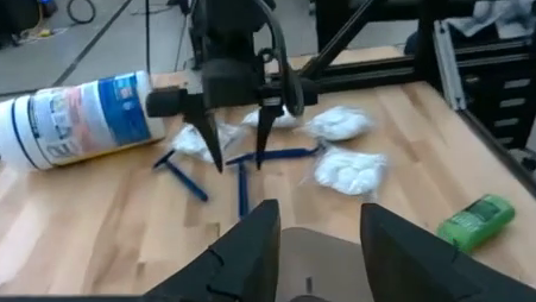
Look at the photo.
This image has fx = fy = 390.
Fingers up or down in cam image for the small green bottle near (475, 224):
Down.
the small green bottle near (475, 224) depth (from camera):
15.0 in.
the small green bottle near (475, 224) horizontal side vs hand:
Right.
